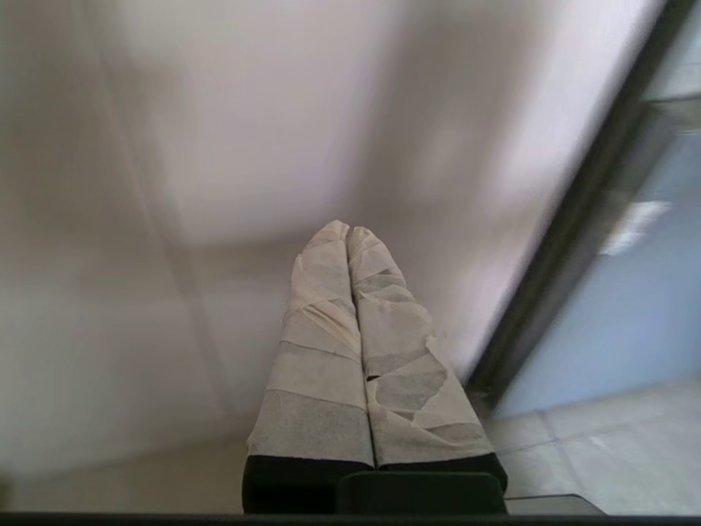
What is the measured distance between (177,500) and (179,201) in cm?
71.1

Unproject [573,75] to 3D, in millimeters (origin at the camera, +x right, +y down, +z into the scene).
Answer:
(241, -204, 542)

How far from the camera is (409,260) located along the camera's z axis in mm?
711

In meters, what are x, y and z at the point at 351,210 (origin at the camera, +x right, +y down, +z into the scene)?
(-0.001, -0.066, 0.605)

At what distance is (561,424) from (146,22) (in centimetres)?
113.6

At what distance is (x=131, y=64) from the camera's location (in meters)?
0.396

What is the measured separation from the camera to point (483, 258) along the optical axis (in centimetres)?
75.9

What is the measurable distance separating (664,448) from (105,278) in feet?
3.915

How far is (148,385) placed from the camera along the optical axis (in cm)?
79.2

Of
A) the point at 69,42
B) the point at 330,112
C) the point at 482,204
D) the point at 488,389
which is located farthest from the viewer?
the point at 488,389

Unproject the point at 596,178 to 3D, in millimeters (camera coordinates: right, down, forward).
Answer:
(326, -113, 668)

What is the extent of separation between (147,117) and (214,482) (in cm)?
80.1

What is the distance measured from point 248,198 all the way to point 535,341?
59.1 cm

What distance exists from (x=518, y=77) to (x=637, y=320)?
1.830 ft

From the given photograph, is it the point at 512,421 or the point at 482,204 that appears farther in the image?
the point at 512,421

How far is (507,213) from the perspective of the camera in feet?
2.266

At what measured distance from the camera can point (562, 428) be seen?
1.115m

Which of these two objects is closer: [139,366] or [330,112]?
[330,112]

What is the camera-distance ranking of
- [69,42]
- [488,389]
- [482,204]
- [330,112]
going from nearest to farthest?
1. [69,42]
2. [330,112]
3. [482,204]
4. [488,389]

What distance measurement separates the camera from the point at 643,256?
2.294ft

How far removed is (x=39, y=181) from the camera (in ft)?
1.480

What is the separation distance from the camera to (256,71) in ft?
1.428

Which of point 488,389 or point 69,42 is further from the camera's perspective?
point 488,389
